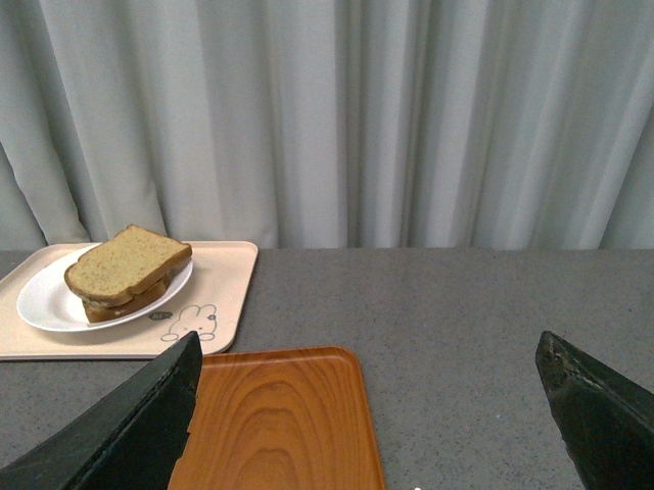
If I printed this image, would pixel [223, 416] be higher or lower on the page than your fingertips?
Lower
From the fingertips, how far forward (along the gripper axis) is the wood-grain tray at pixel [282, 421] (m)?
~0.190 m
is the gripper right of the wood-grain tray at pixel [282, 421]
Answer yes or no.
Yes
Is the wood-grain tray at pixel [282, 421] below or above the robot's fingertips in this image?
Below
